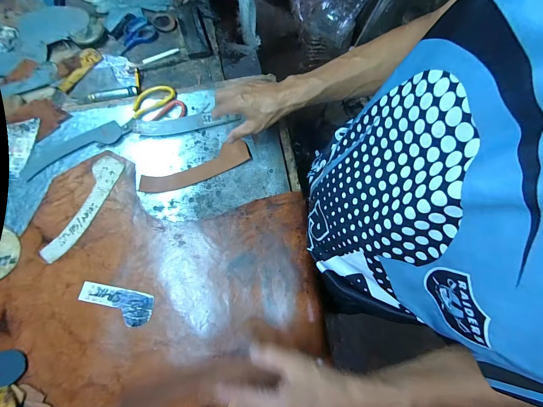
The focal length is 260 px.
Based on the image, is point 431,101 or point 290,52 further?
point 290,52

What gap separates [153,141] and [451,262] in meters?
0.522

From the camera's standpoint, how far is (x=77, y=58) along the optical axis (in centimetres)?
59.7

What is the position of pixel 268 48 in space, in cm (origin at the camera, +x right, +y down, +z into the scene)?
(-2.0, -97.6, 164.6)

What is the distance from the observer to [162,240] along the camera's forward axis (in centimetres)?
46.8

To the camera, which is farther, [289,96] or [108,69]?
[108,69]

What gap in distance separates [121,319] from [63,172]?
303 mm

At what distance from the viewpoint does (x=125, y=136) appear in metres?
0.522

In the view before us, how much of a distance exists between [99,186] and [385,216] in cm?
49.6

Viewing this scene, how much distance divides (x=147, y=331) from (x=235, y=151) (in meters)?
0.347

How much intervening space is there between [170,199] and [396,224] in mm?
395

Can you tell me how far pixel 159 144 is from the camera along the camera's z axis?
0.524 meters

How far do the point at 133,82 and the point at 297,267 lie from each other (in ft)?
1.747

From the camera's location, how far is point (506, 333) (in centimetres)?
18.7

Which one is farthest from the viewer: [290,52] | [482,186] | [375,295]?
[290,52]

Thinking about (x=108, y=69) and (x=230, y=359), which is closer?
(x=230, y=359)

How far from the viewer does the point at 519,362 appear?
0.611 feet

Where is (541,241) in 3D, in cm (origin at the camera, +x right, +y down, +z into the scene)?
(15.7, 2.2, 15.3)

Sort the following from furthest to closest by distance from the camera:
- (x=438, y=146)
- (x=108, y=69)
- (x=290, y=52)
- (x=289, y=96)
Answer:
(x=290, y=52) > (x=108, y=69) > (x=289, y=96) > (x=438, y=146)

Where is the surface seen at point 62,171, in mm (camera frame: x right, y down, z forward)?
(-402, -61, 503)

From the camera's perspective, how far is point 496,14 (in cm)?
16.9

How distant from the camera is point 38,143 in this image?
0.518 m

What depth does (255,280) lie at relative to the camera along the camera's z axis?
0.451 metres
